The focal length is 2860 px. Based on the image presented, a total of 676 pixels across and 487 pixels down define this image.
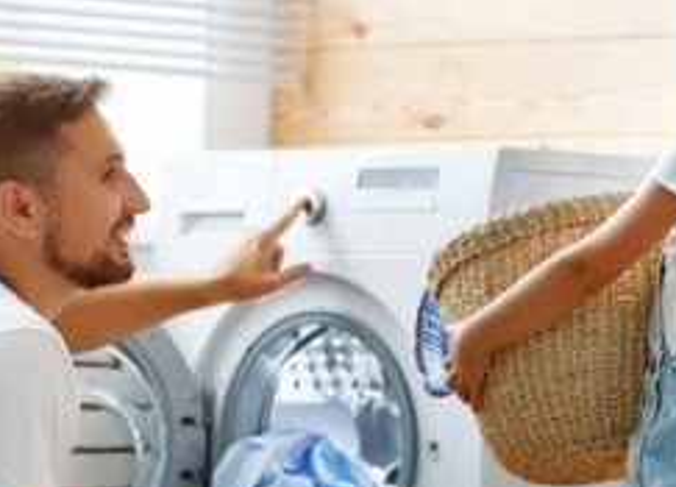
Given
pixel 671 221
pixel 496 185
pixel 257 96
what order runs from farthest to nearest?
pixel 257 96, pixel 496 185, pixel 671 221

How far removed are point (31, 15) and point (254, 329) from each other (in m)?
0.67

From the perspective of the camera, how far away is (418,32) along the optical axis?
14.3ft

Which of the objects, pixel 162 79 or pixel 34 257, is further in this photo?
pixel 162 79

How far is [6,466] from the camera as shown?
2.97 meters

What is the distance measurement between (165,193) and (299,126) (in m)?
0.53

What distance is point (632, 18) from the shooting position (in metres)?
4.09

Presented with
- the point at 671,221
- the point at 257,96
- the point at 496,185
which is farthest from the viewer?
the point at 257,96

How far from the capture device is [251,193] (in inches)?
154

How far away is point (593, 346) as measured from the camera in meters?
3.01

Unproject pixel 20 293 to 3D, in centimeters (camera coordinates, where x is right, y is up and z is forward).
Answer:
(-35, -6, 321)

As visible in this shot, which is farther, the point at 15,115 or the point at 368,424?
the point at 368,424

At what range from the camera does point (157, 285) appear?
3.59 meters

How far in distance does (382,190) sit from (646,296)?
30.2 inches

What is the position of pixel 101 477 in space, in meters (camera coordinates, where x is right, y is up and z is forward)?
(-0.33, -0.32, 3.97)

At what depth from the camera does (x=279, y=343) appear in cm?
391

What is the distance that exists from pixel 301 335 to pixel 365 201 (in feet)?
0.80

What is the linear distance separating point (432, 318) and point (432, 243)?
0.48 meters

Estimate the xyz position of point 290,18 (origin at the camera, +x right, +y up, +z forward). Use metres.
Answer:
(-0.07, 0.35, 4.51)

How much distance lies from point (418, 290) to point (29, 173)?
0.72 m

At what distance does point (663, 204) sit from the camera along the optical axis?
2.92 metres

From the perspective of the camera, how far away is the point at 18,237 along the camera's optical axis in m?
3.18
